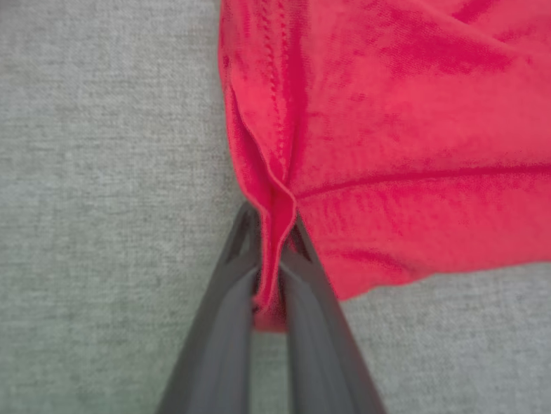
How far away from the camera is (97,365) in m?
0.092

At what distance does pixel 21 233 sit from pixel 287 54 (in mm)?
94

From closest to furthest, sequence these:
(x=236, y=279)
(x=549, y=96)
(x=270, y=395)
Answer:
(x=236, y=279), (x=270, y=395), (x=549, y=96)

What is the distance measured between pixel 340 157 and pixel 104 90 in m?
0.075

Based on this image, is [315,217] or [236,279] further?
[315,217]

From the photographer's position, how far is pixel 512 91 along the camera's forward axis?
118 millimetres

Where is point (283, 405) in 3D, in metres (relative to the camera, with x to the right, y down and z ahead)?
(0.002, 0.053, 0.095)

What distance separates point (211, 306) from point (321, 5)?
9.8cm

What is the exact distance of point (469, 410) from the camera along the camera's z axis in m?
0.101

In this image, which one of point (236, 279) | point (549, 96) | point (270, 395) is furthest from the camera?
point (549, 96)

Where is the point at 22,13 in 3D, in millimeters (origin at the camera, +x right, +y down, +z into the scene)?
(-84, -64, 108)

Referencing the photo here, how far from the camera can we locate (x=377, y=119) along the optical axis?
4.22 inches

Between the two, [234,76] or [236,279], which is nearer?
[236,279]

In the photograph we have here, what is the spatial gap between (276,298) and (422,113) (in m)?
0.077

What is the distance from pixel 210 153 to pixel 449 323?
88mm

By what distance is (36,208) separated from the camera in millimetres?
96

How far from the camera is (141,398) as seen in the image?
92mm

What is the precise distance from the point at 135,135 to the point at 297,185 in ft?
0.168

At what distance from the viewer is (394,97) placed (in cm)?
11.0

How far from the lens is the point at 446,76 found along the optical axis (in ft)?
0.380

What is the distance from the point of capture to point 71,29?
0.108 metres

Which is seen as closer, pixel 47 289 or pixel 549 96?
pixel 47 289

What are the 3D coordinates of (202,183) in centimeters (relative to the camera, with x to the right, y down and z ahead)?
(-2.1, -0.7, 10.2)
